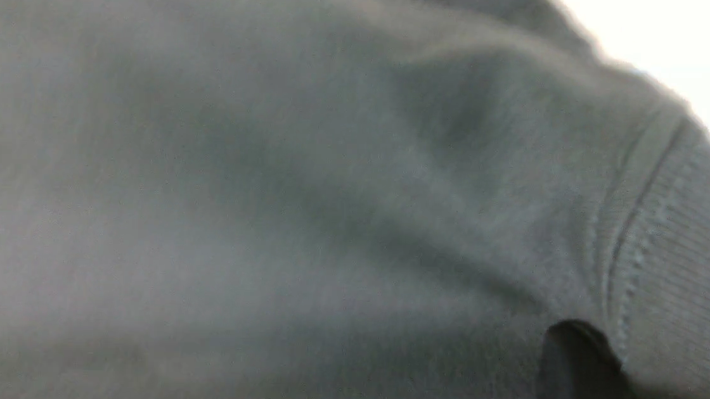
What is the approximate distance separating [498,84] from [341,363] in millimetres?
89

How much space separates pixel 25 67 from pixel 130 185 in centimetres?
4.2

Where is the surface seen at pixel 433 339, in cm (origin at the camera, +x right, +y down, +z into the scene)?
(2.1, 3.8, 15.5)

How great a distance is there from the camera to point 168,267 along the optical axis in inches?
6.61

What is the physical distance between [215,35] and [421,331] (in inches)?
3.81

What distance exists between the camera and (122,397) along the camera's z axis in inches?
7.26

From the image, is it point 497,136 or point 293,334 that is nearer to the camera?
point 497,136

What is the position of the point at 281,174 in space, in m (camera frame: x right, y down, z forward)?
(-0.020, -0.007, 0.159)

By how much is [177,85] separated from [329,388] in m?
0.096

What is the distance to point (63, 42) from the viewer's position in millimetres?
162

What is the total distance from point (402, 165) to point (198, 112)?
0.193 ft

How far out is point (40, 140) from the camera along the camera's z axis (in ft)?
0.552

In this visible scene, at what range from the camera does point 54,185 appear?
0.557 feet

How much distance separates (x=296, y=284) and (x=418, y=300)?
35 millimetres

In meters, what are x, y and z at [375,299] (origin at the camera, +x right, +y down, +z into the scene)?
(0.006, 0.028, 0.158)

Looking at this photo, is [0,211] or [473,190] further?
[0,211]

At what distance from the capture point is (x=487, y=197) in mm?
141

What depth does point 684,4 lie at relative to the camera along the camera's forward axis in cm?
17.1

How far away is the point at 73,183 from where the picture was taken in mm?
169

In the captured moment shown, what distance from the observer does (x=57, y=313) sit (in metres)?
0.177

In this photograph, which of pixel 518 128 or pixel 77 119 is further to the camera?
pixel 77 119
